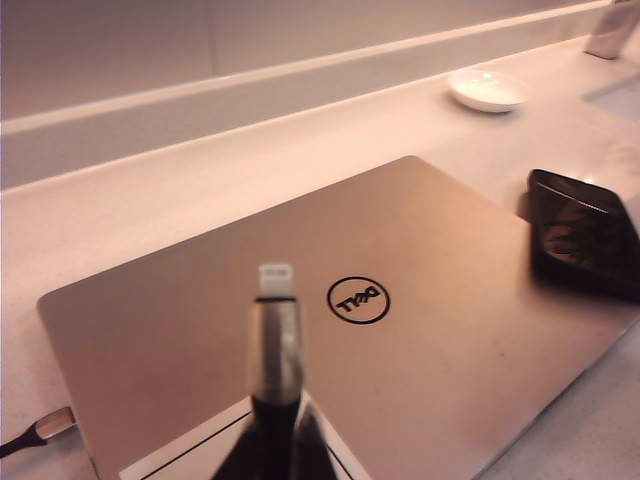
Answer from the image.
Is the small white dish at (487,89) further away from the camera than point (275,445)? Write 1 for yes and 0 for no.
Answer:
1
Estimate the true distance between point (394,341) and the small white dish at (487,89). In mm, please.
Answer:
450 millimetres
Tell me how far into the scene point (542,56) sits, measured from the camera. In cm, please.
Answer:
72.7 centimetres
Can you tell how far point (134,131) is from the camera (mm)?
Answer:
424 millimetres
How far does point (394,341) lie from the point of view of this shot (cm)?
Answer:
26.4 centimetres
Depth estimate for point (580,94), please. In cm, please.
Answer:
61.9 centimetres
